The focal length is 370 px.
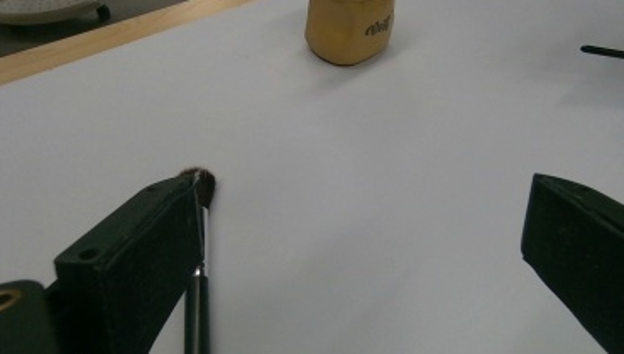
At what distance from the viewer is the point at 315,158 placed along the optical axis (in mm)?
266

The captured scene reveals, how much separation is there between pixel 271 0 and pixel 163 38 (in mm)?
136

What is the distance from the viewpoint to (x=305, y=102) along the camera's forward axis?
30.8cm

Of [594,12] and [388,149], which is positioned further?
[594,12]

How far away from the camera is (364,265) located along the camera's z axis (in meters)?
0.211

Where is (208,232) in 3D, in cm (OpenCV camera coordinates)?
(-6.3, 3.4, 22.8)

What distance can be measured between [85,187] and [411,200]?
0.720 feet

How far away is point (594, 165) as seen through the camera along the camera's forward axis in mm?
257

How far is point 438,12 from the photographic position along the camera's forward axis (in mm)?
408

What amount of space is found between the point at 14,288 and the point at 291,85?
28.0cm

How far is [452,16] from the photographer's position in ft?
1.325

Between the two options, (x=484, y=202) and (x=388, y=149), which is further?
(x=388, y=149)

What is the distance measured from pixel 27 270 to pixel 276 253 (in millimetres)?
141

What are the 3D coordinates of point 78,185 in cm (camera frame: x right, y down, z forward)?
(-15.9, 0.6, 25.4)

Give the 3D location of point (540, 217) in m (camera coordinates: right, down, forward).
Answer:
(0.056, 0.010, 0.087)

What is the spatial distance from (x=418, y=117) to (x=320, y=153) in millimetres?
88

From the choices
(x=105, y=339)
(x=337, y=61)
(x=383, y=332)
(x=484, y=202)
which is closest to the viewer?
(x=105, y=339)

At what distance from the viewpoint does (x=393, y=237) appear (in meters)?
0.222

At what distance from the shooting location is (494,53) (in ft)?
1.161

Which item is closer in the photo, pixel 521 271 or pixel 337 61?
pixel 521 271

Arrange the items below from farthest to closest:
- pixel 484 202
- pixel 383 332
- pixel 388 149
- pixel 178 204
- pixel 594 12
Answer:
pixel 594 12, pixel 388 149, pixel 484 202, pixel 383 332, pixel 178 204

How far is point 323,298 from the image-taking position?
0.654 feet

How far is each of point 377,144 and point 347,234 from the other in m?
0.082
